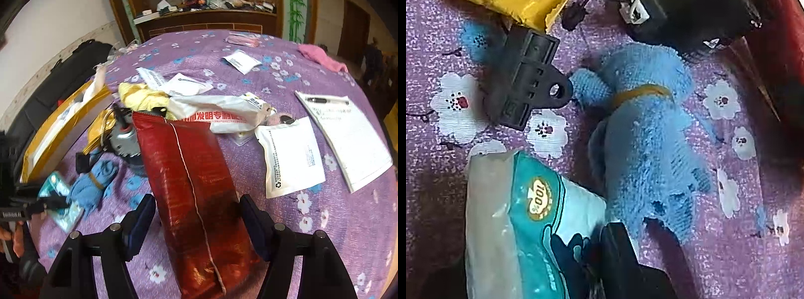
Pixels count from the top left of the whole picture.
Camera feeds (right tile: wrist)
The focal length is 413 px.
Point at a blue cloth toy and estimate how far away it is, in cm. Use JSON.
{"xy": [647, 136], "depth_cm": 13.4}
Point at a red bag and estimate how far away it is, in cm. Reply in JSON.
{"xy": [800, 61], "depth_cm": 19.9}
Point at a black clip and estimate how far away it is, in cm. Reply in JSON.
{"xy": [526, 88], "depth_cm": 12.8}
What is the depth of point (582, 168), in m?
0.155
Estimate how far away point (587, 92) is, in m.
0.163
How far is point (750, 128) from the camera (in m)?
0.218
